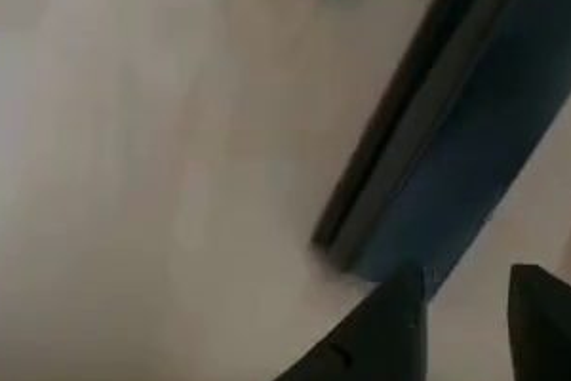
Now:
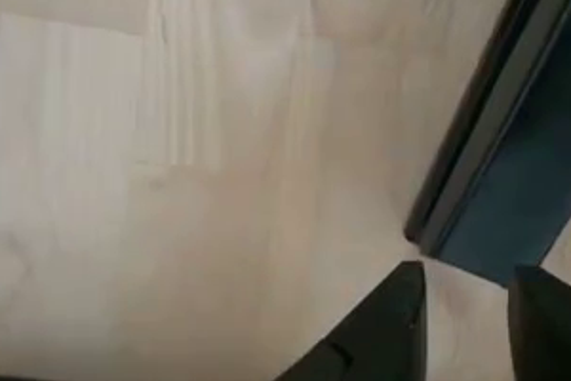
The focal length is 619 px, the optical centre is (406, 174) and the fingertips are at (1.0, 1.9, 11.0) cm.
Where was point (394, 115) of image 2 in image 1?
[300, 132]
